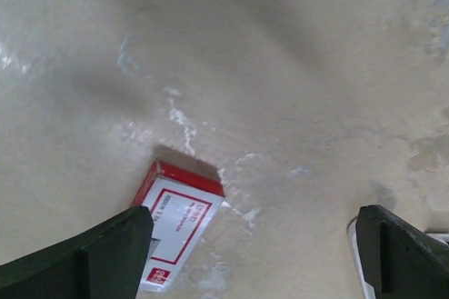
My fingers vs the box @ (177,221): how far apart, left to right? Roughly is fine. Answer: left by 0.04 m
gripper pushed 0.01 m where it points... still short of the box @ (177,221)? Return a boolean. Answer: true
